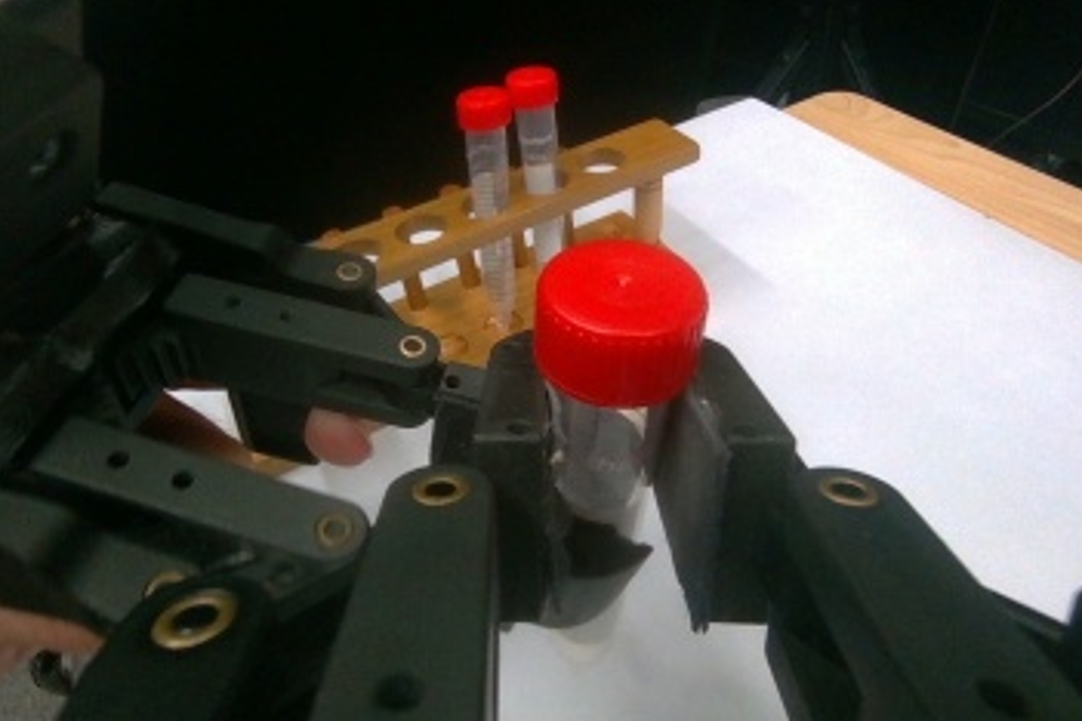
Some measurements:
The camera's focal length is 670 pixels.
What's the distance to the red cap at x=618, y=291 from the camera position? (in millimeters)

Approx. 70 mm

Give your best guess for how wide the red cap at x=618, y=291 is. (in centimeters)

Approx. 1.8 cm

